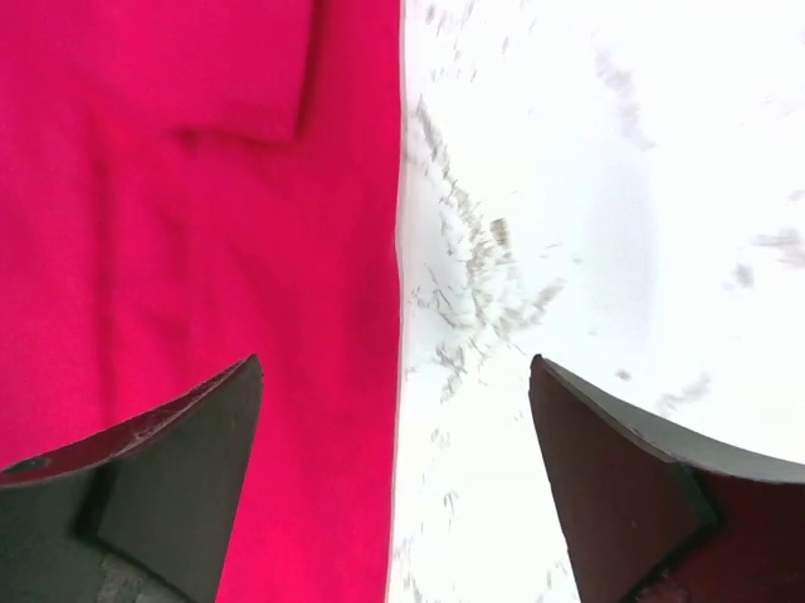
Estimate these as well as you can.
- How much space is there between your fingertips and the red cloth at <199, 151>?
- My estimate: 0.152 meters.
